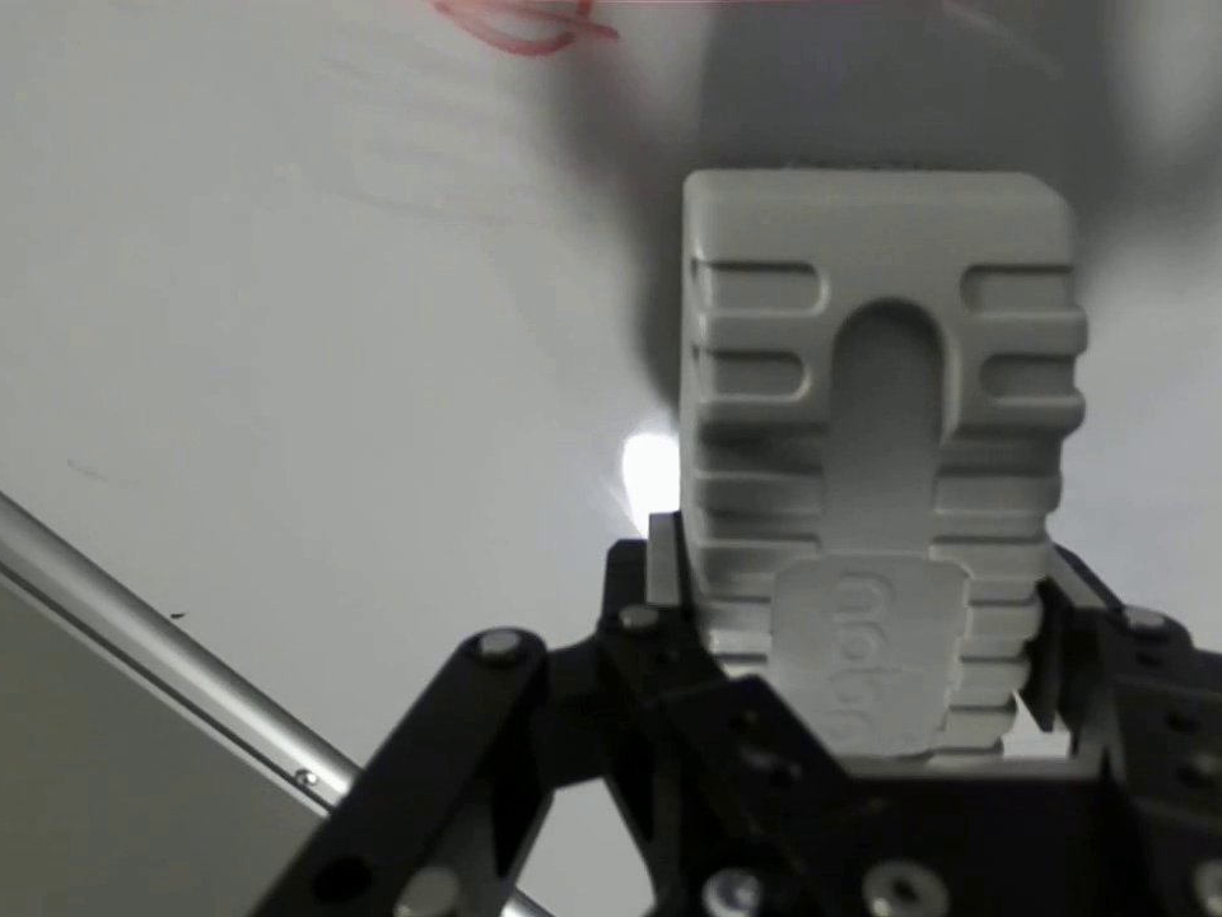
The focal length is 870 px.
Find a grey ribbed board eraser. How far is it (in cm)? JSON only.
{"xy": [885, 320], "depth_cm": 12.4}
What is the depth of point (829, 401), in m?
0.124
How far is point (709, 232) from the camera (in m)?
0.121
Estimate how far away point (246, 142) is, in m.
0.166
